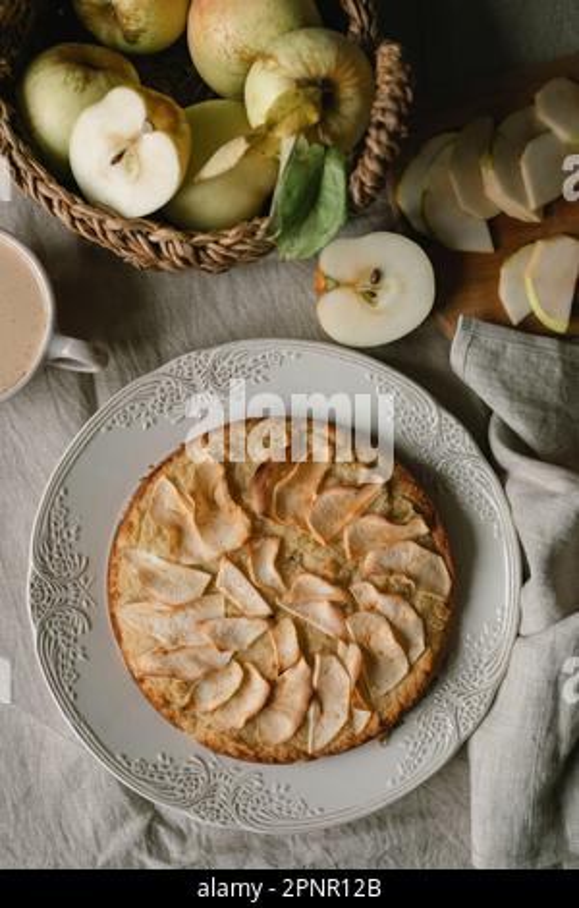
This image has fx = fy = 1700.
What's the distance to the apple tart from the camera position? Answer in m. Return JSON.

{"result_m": 1.024}

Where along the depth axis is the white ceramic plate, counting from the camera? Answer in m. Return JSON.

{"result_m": 1.023}

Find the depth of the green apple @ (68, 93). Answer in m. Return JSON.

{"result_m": 0.960}

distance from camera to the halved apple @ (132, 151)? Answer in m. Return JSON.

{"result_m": 0.954}

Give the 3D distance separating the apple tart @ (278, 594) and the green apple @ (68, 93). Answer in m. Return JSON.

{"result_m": 0.317}

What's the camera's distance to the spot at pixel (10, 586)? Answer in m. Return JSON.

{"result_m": 1.047}

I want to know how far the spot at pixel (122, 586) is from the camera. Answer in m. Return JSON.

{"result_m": 1.018}

